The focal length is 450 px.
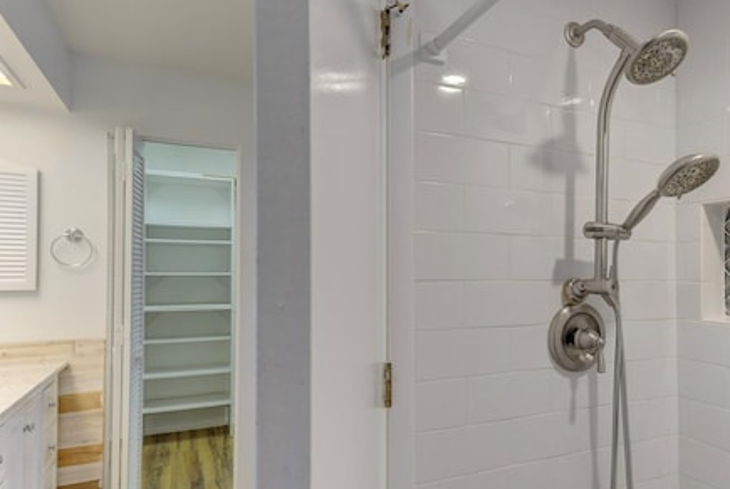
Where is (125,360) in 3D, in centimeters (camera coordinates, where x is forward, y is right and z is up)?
(228, -109, -54)

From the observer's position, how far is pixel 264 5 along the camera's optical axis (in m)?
0.36

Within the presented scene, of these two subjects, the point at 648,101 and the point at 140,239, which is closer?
the point at 648,101

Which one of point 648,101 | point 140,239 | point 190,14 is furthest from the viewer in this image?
point 140,239

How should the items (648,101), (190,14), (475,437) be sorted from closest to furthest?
(475,437)
(648,101)
(190,14)

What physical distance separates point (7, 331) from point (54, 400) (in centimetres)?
42

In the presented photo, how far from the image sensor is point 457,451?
105 centimetres

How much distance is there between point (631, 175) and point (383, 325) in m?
0.88

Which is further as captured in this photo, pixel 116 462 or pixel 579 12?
pixel 116 462

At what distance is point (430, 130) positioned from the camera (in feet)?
3.45

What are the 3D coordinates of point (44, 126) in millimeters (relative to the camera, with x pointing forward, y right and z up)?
(2536, -1586, 592)

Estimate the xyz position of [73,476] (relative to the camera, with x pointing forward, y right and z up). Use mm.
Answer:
(2448, -1410, -1144)

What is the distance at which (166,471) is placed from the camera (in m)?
3.14

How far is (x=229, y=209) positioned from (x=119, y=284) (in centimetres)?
183

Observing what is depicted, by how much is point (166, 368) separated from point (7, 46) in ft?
8.49

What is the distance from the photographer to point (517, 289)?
1112 millimetres

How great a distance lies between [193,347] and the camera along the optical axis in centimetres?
391

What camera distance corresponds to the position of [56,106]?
249 cm

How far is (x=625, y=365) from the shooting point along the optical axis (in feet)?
3.89

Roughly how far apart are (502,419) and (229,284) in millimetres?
3289

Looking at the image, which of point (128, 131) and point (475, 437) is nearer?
point (475, 437)

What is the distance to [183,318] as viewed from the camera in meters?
3.88

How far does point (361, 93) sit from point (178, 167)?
3.35 m
